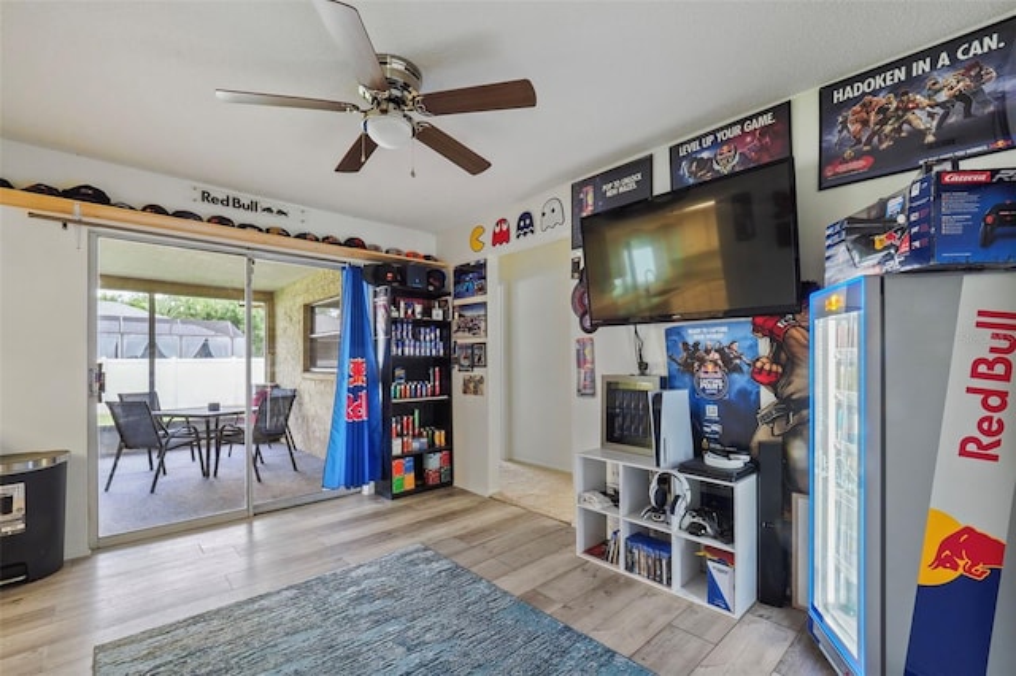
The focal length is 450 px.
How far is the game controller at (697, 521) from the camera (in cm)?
243.2
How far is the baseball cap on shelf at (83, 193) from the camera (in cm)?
296.1
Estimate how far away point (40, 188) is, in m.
2.822
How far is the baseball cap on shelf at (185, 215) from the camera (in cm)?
334.2
